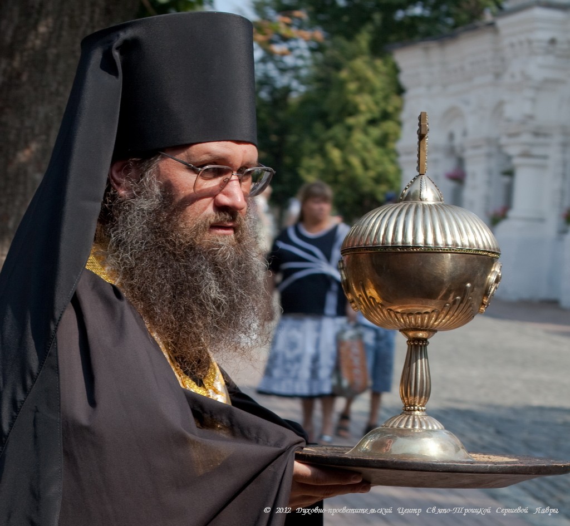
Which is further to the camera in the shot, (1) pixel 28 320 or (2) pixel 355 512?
(2) pixel 355 512

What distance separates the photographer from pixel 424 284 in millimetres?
2344

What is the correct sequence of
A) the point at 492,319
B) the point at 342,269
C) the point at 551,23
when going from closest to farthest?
the point at 342,269
the point at 492,319
the point at 551,23

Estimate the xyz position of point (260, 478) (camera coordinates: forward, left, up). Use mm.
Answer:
(2250, 56, -483)

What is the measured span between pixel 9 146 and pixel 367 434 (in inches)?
91.5

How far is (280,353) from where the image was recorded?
7.86 meters

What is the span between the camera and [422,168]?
8.33 feet

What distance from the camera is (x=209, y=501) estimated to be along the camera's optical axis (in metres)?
2.20

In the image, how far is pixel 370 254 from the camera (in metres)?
2.37

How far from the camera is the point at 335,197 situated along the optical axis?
115 ft

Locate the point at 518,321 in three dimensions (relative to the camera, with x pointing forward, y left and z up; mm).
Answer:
(18531, -4310, -1079)

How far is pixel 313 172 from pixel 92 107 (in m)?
32.8

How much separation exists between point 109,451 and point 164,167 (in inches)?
34.3

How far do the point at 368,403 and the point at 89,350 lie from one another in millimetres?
7862

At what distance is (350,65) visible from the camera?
34531 mm

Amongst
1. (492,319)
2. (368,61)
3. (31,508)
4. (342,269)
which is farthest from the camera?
(368,61)

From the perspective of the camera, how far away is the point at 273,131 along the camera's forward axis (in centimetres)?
3766

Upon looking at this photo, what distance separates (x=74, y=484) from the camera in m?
2.12

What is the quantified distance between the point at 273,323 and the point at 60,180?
1359 mm

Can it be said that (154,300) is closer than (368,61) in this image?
Yes

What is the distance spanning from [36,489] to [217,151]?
3.49 feet

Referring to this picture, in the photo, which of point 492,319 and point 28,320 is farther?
point 492,319

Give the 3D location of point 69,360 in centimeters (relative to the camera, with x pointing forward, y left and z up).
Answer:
(217, 47, -21)
